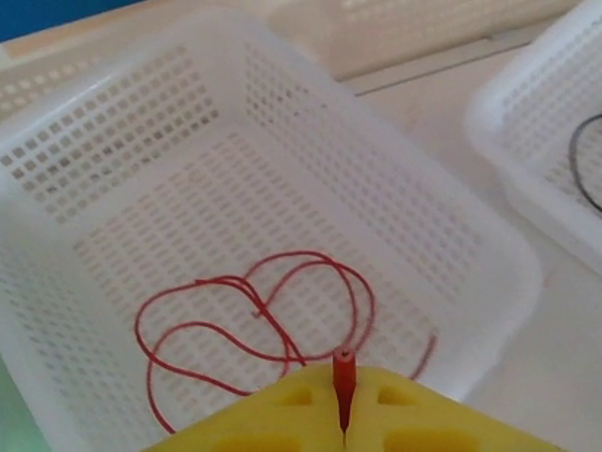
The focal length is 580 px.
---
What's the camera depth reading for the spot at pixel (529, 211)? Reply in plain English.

The spot at pixel (529, 211) sits 42.0 cm from the camera.

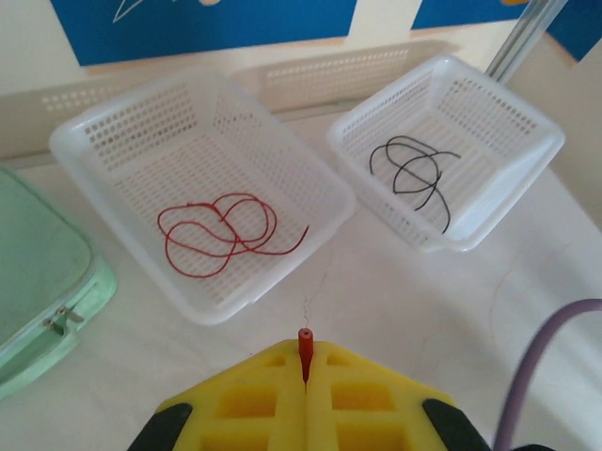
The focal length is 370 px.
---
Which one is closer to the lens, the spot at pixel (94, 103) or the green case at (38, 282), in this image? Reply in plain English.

Depth-wise, of the spot at pixel (94, 103) and the green case at (38, 282), the nearer is the green case at (38, 282).

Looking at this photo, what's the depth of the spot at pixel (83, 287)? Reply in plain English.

The depth at the spot at pixel (83, 287) is 41.0 cm.

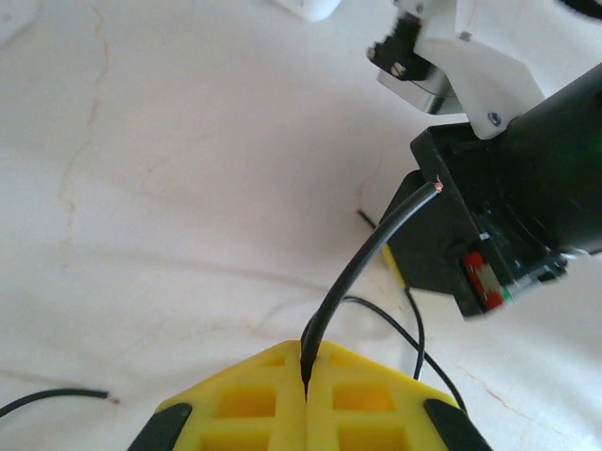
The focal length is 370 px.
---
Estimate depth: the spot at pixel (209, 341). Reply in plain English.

Along the camera's viewing axis, the spot at pixel (209, 341) is 18.6 cm out.

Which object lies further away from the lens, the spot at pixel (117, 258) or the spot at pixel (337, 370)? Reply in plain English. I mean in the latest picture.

In terms of distance to the camera, between the spot at pixel (117, 258) and the spot at pixel (337, 370) the larger belongs to the spot at pixel (117, 258).

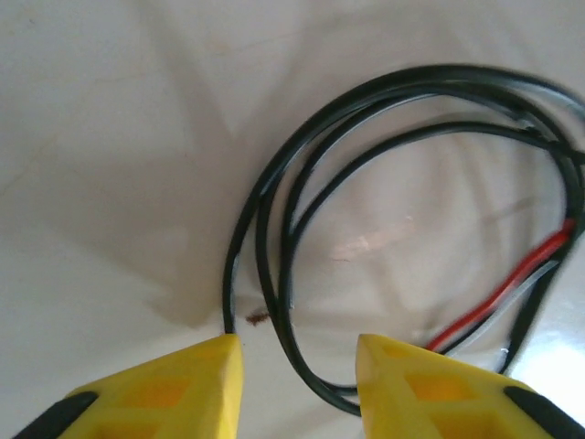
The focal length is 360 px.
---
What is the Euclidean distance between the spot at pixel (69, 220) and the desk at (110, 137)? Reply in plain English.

The 3D distance between the spot at pixel (69, 220) and the desk at (110, 137) comes to 2.3 cm.

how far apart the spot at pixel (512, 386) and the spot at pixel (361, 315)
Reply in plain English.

The distance from the spot at pixel (512, 386) to the spot at pixel (361, 315) is 5.4 cm.

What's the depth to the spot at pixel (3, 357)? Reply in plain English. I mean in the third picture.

The picture puts the spot at pixel (3, 357) at a depth of 16.2 cm.

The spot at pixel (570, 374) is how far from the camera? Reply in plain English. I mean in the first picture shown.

The spot at pixel (570, 374) sits 38.6 cm from the camera.

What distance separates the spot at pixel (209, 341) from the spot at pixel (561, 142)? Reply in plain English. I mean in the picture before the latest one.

The estimated distance from the spot at pixel (561, 142) to the spot at pixel (209, 341) is 16.8 cm.

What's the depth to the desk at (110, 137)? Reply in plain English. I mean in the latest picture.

The desk at (110, 137) has a depth from the camera of 8.3 cm.

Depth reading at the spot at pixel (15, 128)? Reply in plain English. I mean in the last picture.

In camera coordinates, the spot at pixel (15, 128) has a depth of 7.8 cm.

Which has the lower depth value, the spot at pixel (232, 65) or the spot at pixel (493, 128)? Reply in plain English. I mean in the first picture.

When the spot at pixel (232, 65) and the spot at pixel (493, 128) are compared by distance to the camera, the closer is the spot at pixel (493, 128).

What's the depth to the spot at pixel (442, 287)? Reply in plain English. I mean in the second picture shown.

Measured from the camera, the spot at pixel (442, 287) is 55.8 cm away.

